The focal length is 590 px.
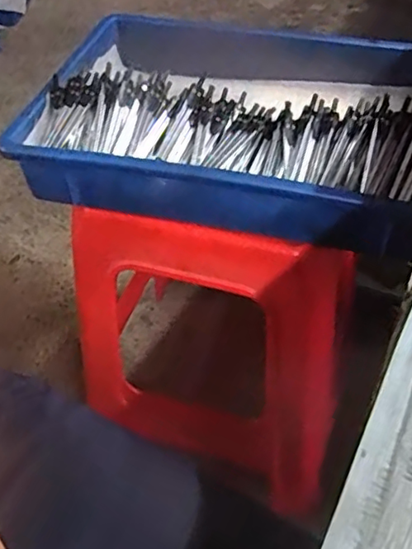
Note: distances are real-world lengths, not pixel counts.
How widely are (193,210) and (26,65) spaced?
1.341 m

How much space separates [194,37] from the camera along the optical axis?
698 mm

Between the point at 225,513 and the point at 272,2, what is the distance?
71.57 inches

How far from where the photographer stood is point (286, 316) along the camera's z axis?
59.6cm

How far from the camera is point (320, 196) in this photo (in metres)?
0.482

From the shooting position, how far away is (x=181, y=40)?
0.700 meters

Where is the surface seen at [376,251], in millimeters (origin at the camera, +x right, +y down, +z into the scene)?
(148, -20, 508)

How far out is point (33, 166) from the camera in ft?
1.785

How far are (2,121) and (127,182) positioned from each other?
1.082m

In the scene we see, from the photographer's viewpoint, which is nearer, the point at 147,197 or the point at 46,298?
the point at 147,197

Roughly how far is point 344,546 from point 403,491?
3.0 centimetres

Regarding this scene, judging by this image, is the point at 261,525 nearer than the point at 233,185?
Yes

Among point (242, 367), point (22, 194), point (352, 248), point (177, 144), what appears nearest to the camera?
point (352, 248)

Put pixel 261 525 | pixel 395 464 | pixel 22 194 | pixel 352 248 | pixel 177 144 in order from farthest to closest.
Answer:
1. pixel 22 194
2. pixel 177 144
3. pixel 352 248
4. pixel 261 525
5. pixel 395 464

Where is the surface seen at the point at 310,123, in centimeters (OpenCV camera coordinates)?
(9.5, -13.7, 52.7)

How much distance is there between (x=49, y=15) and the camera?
6.459ft

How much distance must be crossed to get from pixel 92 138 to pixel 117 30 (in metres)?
0.220

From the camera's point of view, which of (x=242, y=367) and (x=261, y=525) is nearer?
(x=261, y=525)

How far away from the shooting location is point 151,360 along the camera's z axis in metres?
1.093

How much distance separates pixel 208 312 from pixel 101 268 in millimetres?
470

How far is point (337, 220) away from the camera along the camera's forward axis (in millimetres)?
493

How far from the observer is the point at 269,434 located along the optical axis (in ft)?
2.430

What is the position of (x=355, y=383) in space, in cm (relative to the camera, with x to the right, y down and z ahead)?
(24.0, 17.4, 95.5)
